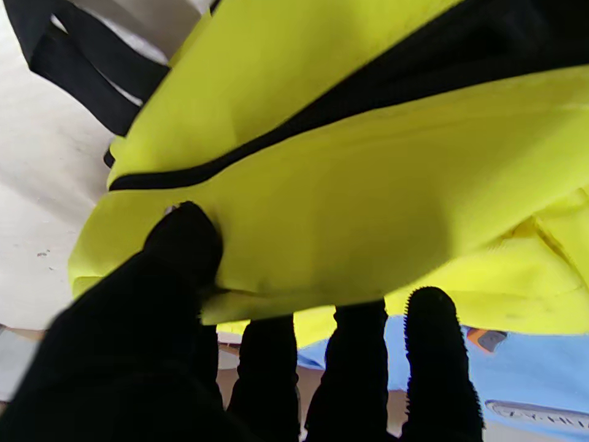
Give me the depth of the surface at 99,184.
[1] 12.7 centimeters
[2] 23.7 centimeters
2

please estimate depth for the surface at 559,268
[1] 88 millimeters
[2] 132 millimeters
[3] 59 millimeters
2

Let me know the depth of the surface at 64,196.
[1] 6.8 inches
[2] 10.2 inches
2

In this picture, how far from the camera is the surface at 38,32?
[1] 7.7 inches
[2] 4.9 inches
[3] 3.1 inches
2

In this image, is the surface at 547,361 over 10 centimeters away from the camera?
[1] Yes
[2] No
1

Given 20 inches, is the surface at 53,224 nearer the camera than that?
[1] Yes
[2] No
1

